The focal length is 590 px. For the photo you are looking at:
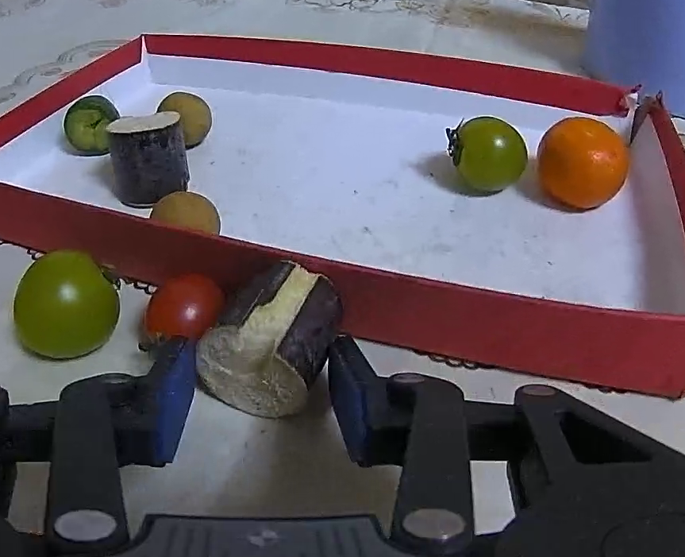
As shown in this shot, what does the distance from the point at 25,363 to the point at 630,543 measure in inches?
7.20

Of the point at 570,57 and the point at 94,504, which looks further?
the point at 570,57

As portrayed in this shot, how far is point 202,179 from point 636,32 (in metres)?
0.31

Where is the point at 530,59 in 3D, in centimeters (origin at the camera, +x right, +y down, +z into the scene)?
(15.2, -16.6, 42.9)

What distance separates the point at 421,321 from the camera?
0.582 feet

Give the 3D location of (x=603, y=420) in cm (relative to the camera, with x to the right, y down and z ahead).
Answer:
(4.0, 2.2, 8.4)

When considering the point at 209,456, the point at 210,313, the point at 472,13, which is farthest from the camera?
the point at 472,13

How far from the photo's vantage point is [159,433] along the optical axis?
93 mm

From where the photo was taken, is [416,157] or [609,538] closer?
[609,538]

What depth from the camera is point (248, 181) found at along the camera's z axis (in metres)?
0.27

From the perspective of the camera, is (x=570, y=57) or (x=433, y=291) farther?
(x=570, y=57)

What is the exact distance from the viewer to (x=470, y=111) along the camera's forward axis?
319mm

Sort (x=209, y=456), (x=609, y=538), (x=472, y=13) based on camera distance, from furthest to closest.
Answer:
(x=472, y=13)
(x=209, y=456)
(x=609, y=538)

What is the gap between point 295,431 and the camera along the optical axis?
0.17m

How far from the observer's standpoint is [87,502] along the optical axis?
0.200 feet

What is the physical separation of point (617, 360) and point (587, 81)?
0.19 meters

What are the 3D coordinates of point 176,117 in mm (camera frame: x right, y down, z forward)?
(-71, -69, 244)

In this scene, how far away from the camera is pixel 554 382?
0.18 m

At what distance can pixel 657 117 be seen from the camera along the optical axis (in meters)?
0.28

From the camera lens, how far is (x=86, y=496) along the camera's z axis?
2.44 inches

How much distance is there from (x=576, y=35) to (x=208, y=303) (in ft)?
1.56

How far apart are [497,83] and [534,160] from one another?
52mm

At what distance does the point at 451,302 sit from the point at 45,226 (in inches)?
5.92
